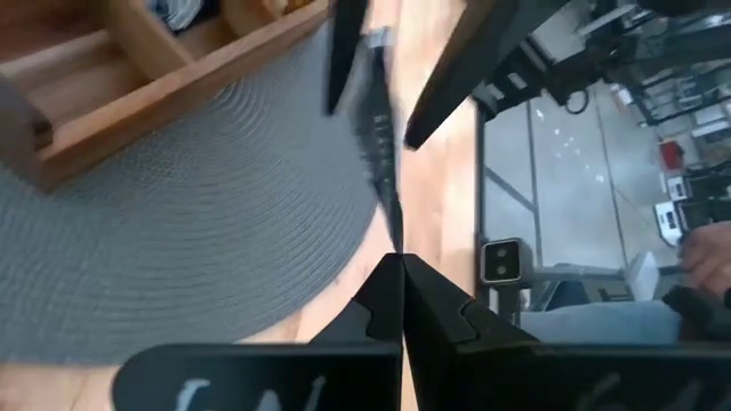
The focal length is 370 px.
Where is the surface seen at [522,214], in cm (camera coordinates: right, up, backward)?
(94.7, -3.2, -226.7)

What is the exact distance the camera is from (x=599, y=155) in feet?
11.804

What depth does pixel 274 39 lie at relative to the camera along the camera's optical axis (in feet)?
0.789

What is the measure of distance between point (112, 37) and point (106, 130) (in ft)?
0.266

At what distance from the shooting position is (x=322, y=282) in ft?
0.871

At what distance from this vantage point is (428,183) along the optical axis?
15.12 inches

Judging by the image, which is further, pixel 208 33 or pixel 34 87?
pixel 208 33

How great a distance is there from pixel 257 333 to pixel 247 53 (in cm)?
17.1

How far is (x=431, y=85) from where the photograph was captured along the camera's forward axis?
0.391ft

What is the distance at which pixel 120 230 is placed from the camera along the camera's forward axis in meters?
0.193

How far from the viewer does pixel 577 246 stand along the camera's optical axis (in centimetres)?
269.1

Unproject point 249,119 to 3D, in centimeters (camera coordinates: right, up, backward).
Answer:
(-8.5, 6.4, -26.3)

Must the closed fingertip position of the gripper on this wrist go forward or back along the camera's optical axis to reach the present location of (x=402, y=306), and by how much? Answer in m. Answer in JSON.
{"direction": "back", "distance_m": 0.036}

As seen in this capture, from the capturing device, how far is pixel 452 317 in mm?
67

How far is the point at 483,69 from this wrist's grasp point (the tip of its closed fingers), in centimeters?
6.6

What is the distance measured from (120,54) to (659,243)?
5.264 metres

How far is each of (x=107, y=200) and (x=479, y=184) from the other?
0.376m

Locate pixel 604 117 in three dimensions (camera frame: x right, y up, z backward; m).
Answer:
(2.571, 1.000, -3.988)

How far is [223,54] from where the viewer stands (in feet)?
0.677

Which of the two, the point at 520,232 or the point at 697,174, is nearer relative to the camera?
the point at 520,232

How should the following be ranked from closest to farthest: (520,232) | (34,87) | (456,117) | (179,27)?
(34,87) → (179,27) → (456,117) → (520,232)

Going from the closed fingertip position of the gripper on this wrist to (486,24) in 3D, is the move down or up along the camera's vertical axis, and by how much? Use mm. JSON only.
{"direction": "up", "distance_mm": 72}

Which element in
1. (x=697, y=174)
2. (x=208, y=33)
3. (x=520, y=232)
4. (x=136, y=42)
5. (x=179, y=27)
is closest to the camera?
(x=136, y=42)

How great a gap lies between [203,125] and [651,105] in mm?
5860

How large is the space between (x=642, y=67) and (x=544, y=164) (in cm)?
222.0

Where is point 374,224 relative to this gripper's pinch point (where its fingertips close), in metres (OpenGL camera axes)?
(-0.005, 0.006, -0.206)

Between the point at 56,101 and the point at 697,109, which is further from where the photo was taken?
the point at 697,109
